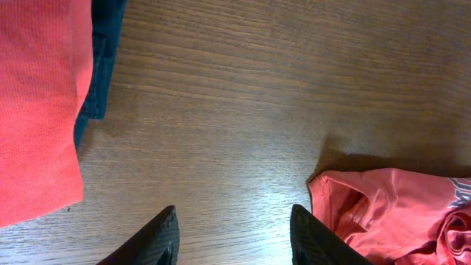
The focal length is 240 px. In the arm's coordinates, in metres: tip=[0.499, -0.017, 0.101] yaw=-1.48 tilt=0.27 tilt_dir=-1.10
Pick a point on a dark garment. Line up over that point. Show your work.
Dark garment: pixel (100, 82)
Where the gripper would land: (201, 128)
Offset right in the picture: about -0.062 m
Offset up in the picture: about 0.043 m
Picture right, in the arm's axes = (cos(yaw), sin(yaw)) = (cos(-1.48), sin(-1.48)) = (0.091, -0.996)
Picture up, in the arm's axes = (-sin(yaw), cos(yaw)) = (0.996, 0.091)
Move = offset right * picture right + offset up * picture up = -0.062 * (0.091, -0.996) + 0.043 * (0.996, 0.091) = (0.037, 0.066) m
New position = tip + move = (0.499, -0.017) + (0.037, 0.066) = (0.536, 0.049) m
Length of the move = sqrt(0.037^2 + 0.066^2) = 0.076 m
Already lined up (within 0.02 m)? 0.076 >= 0.02, so no
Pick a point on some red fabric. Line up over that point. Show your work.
Red fabric: pixel (46, 55)
Where the gripper would land: (201, 128)
Offset right in the picture: about -0.064 m
Offset up in the picture: about 0.061 m
Picture right, in the arm's axes = (cos(yaw), sin(yaw)) = (cos(-1.48), sin(-1.48)) = (0.091, -0.996)
Picture up, in the arm's axes = (-sin(yaw), cos(yaw)) = (0.996, 0.091)
Move = offset right * picture right + offset up * picture up = -0.064 * (0.091, -0.996) + 0.061 * (0.996, 0.091) = (0.055, 0.069) m
New position = tip + move = (0.499, -0.017) + (0.055, 0.069) = (0.554, 0.052) m
Length of the move = sqrt(0.055^2 + 0.069^2) = 0.088 m
Already lined up (within 0.02 m)? 0.088 >= 0.02, so no
